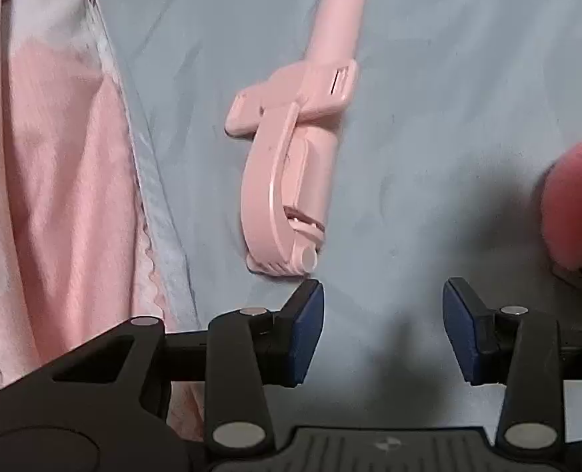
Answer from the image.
Estimate the distance between the camera and point (533, 119). Use millimetres. Digits only.
Answer:
242
Can you measure point (278, 48) to point (326, 419)? Use millimetres. Digits only.
Answer:
193
Depth of point (278, 48) minus depth of point (371, 389)? Use millimetres. Digits only.
Answer:
53
is point (326, 419) further away than 100 mm from cam
True or false?
Answer:
True
How far off is point (405, 199) from whoever took this picture? Use millimetres. Digits only.
Answer:
233
Estimate the camera's range to point (525, 42). Use millimetres. Digits only.
Answer:
258
Quick check: how far is point (405, 199) from point (371, 389)? Use millimetres. Digits only.
Answer:
91
Could you estimate how far point (508, 109) is from the camera? Use millimetres. Digits only.
Answer:
244
